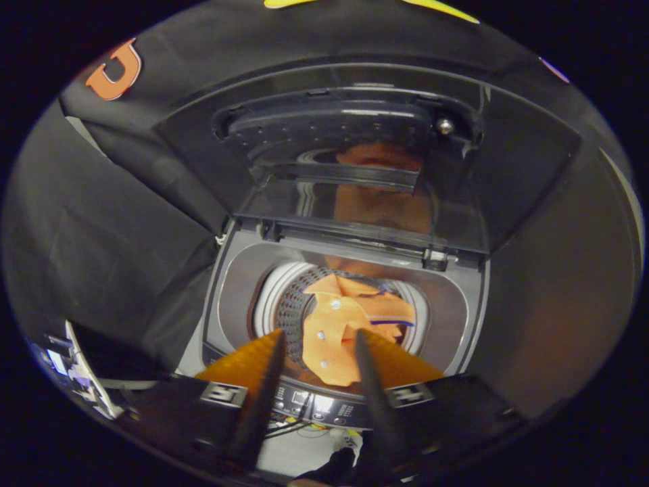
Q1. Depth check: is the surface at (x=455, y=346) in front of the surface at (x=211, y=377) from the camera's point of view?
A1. No

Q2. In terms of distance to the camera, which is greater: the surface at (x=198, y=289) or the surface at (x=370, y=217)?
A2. The surface at (x=198, y=289)

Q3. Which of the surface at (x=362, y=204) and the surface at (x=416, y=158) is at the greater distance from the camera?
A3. The surface at (x=362, y=204)

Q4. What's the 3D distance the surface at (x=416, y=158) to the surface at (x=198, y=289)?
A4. Approx. 136.3cm

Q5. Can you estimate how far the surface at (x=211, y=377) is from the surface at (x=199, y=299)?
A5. Approx. 137.4cm

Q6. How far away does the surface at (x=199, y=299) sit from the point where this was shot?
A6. Approx. 117.9cm

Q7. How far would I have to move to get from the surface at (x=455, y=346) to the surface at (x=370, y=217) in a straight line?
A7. Approx. 18.7cm

